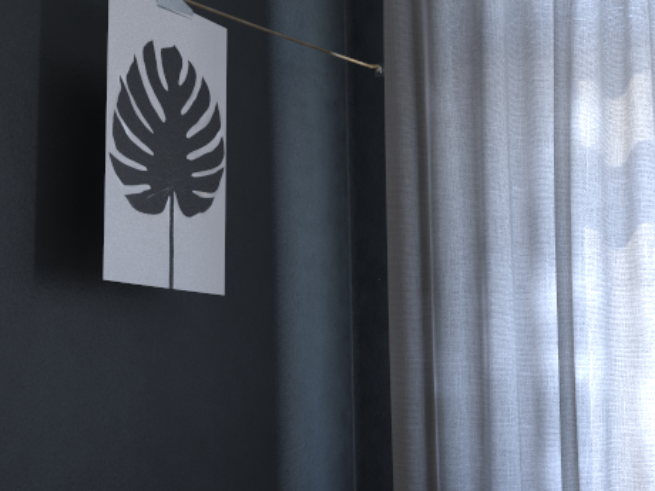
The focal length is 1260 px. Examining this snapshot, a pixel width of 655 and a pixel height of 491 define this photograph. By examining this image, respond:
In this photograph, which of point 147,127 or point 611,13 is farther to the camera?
point 611,13

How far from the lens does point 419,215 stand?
3.12 meters

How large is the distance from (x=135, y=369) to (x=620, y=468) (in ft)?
3.66

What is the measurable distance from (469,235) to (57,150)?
1.09 meters

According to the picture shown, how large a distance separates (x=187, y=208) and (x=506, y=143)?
90cm

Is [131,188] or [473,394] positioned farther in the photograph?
[473,394]

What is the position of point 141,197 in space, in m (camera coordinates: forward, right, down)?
(2.39, -0.35, -0.09)

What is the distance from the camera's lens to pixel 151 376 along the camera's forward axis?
257cm

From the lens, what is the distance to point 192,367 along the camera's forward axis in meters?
2.70

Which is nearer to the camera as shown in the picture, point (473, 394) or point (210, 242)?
point (210, 242)

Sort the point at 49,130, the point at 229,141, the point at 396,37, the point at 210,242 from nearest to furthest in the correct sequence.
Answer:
the point at 49,130, the point at 210,242, the point at 229,141, the point at 396,37

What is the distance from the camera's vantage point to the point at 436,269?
3.12 meters

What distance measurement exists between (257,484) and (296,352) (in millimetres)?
362

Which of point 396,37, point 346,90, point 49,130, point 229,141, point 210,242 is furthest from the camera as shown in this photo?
point 346,90

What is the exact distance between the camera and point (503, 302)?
3.03 metres

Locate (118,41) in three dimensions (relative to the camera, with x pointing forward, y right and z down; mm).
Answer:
(2358, -384, -376)

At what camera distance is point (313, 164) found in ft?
10.6

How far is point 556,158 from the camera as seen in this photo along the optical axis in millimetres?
2954

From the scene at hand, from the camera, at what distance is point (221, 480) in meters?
2.77

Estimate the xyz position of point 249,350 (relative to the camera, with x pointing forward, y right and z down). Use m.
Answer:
(2.91, -0.18, 0.24)

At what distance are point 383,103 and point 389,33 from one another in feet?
0.85

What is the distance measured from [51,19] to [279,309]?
972 mm

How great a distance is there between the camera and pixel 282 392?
9.94 feet
